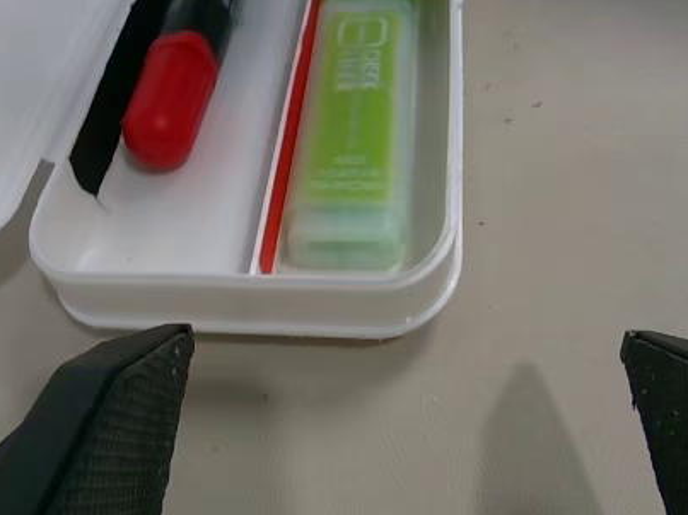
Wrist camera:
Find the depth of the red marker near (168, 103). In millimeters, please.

It's about 163 millimeters away.

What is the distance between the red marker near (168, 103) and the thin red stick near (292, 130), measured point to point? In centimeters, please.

Best guess: 3.1 centimeters.

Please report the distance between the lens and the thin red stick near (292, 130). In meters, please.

I'd estimate 0.156 meters.

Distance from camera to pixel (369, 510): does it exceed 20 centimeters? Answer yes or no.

No

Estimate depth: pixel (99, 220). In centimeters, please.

It's about 16.2 centimeters away.

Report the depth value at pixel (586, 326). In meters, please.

Depth: 0.139 meters.

